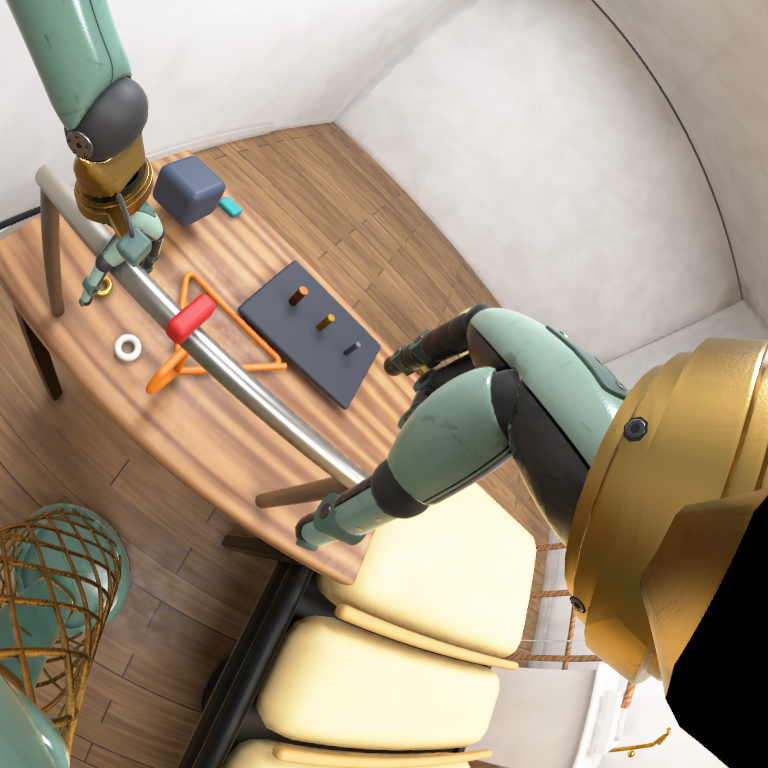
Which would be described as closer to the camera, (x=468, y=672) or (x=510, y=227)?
(x=468, y=672)

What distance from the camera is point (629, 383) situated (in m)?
3.30

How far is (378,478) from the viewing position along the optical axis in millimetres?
93

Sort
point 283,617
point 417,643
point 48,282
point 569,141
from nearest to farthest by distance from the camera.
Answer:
point 48,282 → point 283,617 → point 417,643 → point 569,141

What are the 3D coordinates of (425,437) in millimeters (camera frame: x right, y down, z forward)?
(10, 13, 81)

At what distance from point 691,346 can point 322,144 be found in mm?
4458

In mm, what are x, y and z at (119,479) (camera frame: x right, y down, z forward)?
(-922, 333, 918)

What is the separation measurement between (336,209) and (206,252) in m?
2.02

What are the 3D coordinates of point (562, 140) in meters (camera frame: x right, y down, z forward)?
(1.710, -2.332, 2.401)

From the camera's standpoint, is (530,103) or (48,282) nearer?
(48,282)

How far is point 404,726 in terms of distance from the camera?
57.7cm

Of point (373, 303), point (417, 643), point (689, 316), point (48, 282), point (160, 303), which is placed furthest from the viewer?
point (689, 316)

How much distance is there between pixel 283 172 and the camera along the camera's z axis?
2.09m

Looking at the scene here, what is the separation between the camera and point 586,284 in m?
3.32

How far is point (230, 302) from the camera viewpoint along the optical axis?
0.62 meters

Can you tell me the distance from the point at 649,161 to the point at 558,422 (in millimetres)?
3953

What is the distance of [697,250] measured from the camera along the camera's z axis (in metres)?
2.44

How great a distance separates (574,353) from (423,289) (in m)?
2.80

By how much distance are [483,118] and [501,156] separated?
431 millimetres

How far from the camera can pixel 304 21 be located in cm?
110.1

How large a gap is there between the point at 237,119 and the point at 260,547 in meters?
2.43

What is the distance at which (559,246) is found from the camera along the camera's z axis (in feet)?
10.39

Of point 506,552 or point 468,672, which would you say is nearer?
point 468,672
